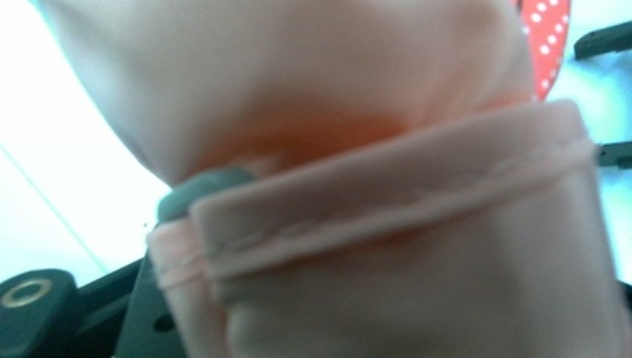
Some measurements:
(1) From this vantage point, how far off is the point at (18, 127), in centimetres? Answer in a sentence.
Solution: The point at (18, 127) sits 21.9 centimetres from the camera.
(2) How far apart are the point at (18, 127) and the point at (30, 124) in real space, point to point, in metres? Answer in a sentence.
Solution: The 3D distance between the point at (18, 127) and the point at (30, 124) comes to 0.008 metres.
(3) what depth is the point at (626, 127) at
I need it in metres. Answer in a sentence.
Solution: Measured from the camera, the point at (626, 127) is 0.249 metres away.
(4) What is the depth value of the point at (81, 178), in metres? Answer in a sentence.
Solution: Measured from the camera, the point at (81, 178) is 0.217 metres away.
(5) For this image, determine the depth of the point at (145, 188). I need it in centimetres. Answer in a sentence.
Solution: The range from the camera to the point at (145, 188) is 21.9 centimetres.
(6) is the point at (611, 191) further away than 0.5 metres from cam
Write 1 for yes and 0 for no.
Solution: 0
